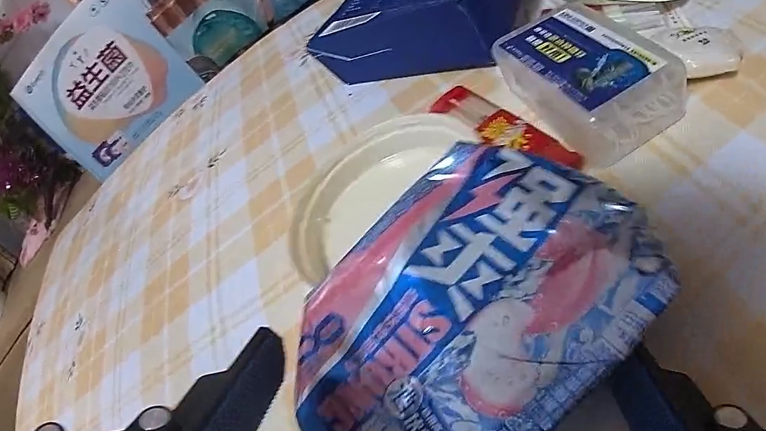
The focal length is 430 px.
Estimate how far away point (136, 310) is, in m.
0.235
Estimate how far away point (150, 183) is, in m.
0.352
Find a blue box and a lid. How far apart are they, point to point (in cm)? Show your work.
Blue box: pixel (433, 9), depth ≈ 20.6 cm
Lid: pixel (347, 196), depth ≈ 20.6 cm
Difference in the image plane ≈ 10.5 cm
Depth difference = 20.6 − 20.6 = 0.0 cm
Straight-line distance = √(difference in the image plane² + depth difference²) = √(10.5² + 0.0²) = 10.5 cm
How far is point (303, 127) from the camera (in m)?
0.269
